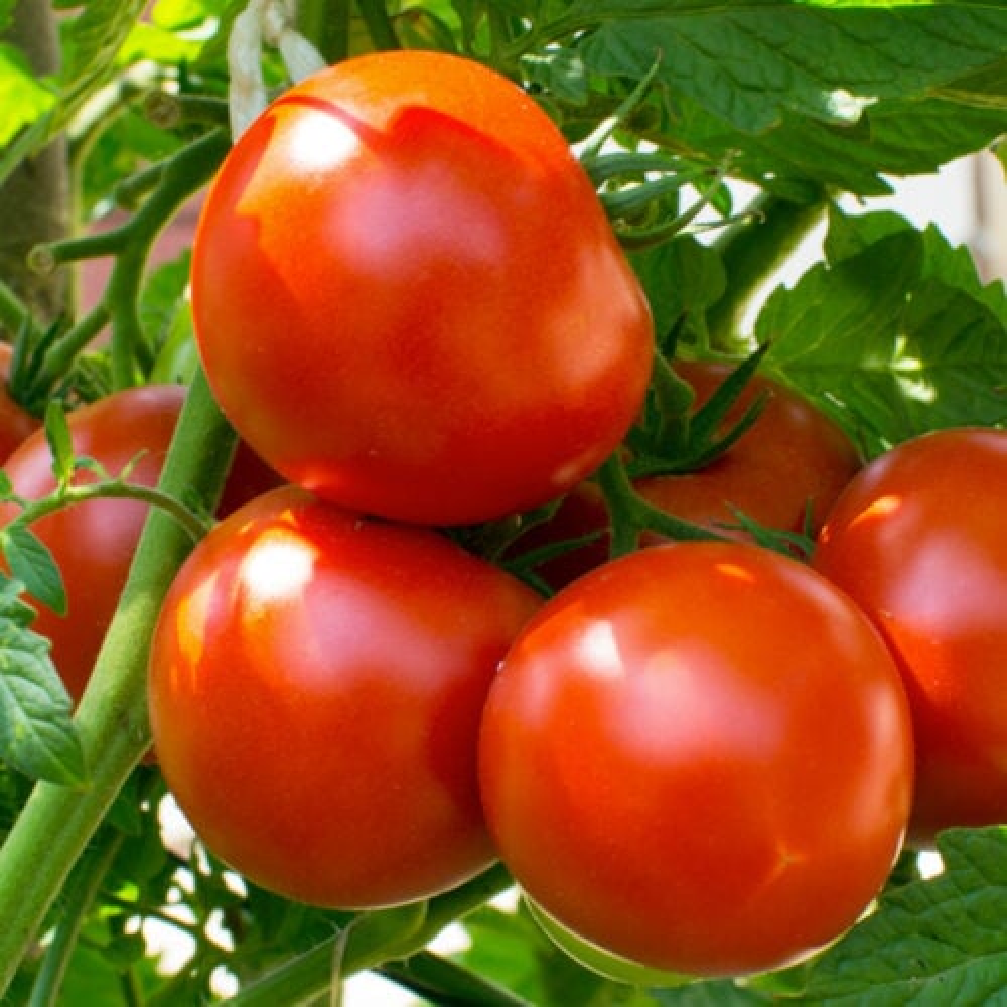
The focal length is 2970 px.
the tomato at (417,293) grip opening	0.070 meters
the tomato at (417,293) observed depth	0.426 meters
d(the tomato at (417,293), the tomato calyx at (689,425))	0.074 meters
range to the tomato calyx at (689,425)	0.484 meters
